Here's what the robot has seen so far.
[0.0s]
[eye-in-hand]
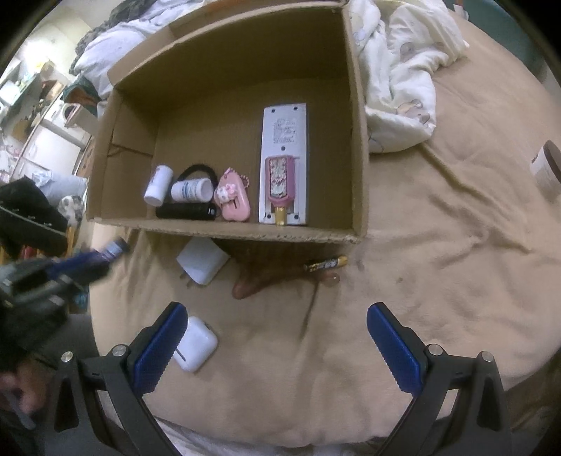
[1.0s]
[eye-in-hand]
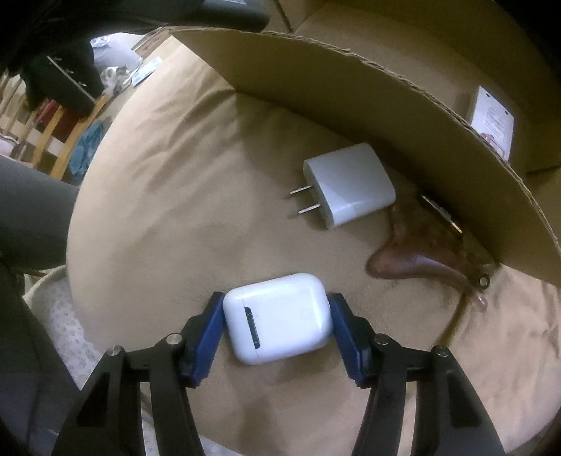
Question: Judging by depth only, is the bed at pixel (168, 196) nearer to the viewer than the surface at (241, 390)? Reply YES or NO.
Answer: NO

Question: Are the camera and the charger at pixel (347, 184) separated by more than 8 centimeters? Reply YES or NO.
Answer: YES

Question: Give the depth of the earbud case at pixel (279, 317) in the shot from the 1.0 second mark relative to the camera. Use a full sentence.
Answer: The earbud case at pixel (279, 317) in the shot from the 1.0 second mark has a depth from the camera of 10.5 centimeters.

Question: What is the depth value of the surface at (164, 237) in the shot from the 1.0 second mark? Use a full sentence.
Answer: The distance from the camera to the surface at (164, 237) in the shot from the 1.0 second mark comes out to 14.2 centimeters.

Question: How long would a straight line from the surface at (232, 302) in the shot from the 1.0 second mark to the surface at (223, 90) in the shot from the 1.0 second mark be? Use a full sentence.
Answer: The distance from the surface at (232, 302) in the shot from the 1.0 second mark to the surface at (223, 90) in the shot from the 1.0 second mark is 18.5 centimeters.

